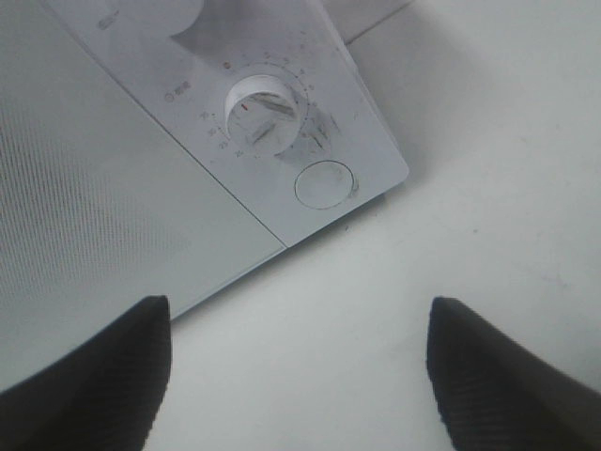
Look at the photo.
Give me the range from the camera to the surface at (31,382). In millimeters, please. It's roughly 77 mm from the lens.
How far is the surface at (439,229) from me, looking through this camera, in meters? Its depth is about 0.270 m.
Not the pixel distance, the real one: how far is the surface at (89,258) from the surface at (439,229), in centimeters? It's about 21.1 cm.
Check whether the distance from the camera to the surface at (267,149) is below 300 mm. yes
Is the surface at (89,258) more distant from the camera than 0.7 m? no
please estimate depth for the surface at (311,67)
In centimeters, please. Close to 23.1 cm.
